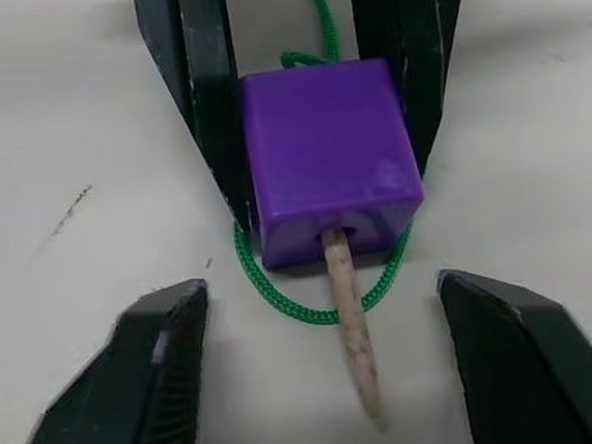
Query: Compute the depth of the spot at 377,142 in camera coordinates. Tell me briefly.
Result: 97 millimetres.
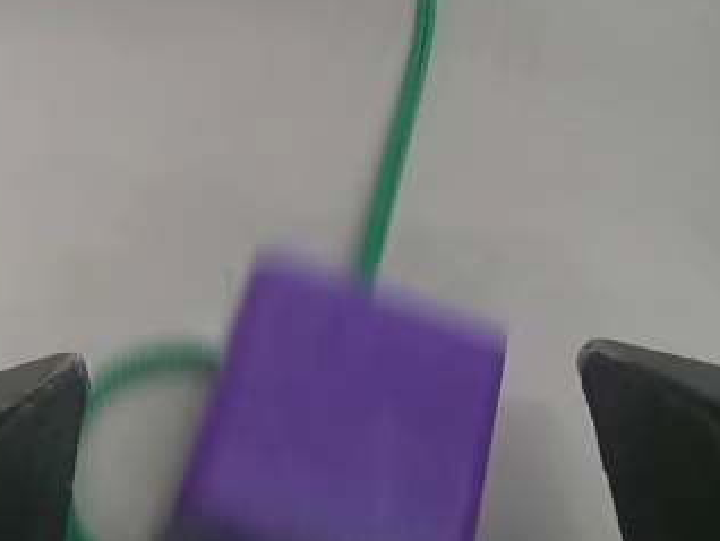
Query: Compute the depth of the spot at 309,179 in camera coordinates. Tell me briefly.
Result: 134 millimetres.
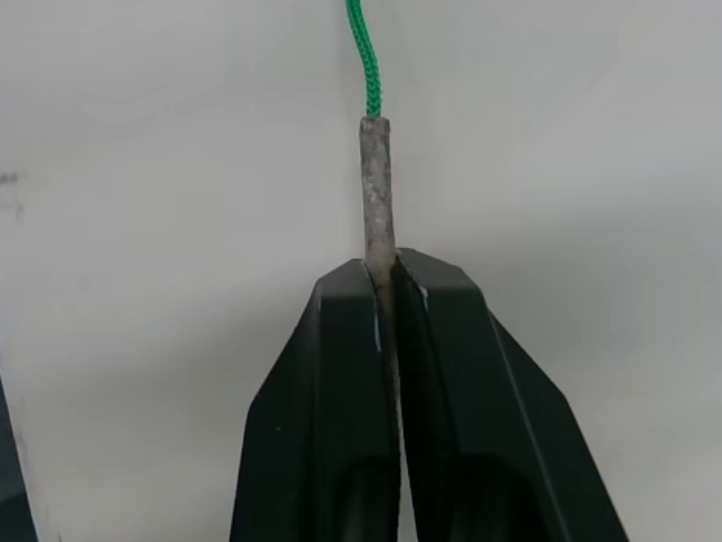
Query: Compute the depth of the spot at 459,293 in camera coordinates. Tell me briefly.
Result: 77 millimetres.
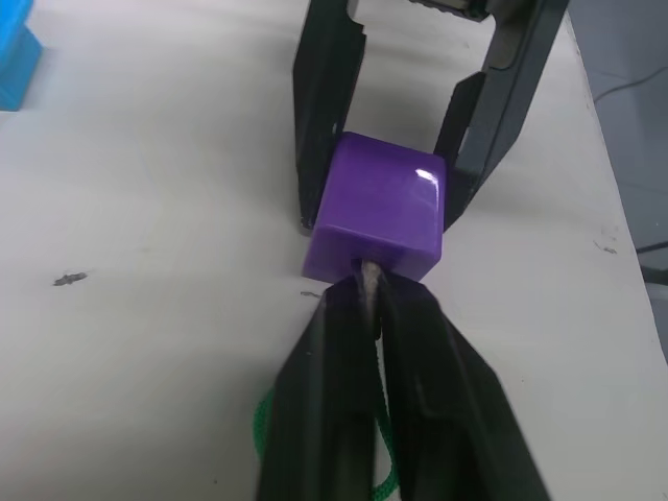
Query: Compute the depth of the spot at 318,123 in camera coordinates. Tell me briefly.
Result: 101 millimetres.
